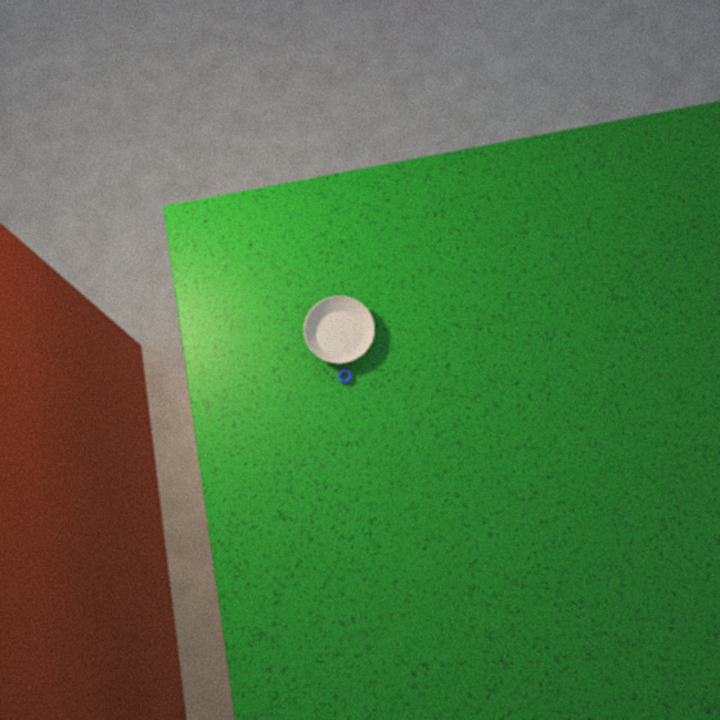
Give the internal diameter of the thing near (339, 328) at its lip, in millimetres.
107 millimetres
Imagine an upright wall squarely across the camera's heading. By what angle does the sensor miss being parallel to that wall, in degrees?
74 degrees
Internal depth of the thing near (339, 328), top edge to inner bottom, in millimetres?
22 millimetres
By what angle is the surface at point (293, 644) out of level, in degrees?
0 degrees
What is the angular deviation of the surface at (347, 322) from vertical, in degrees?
89 degrees
